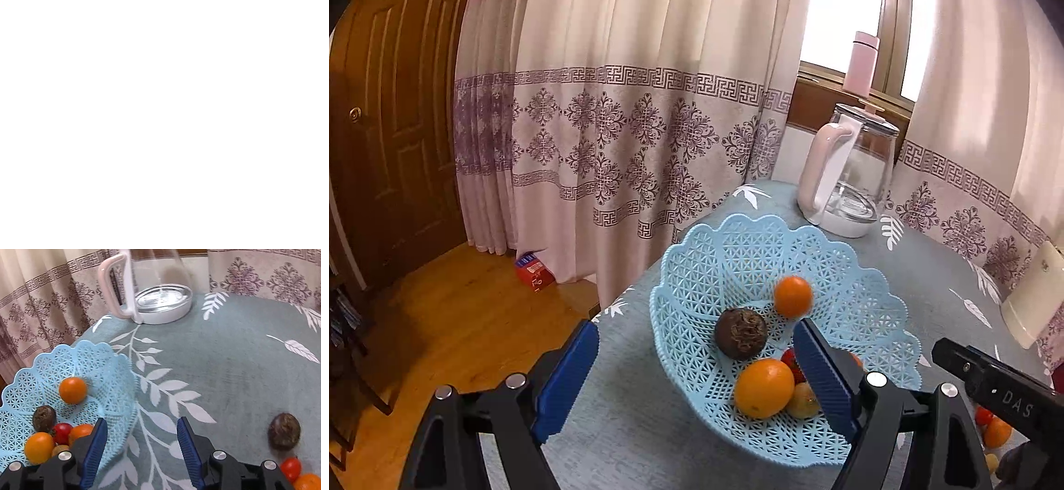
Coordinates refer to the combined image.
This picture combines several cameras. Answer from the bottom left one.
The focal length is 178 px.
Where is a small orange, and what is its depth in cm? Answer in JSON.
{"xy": [72, 390], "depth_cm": 22.9}
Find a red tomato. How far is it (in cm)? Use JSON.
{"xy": [62, 433], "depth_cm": 18.6}
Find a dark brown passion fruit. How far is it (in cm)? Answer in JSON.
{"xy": [43, 418], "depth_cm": 20.7}
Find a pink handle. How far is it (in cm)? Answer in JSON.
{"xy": [107, 284], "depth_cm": 28.7}
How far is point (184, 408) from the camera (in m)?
0.208
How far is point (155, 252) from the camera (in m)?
0.281
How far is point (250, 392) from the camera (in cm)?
19.6
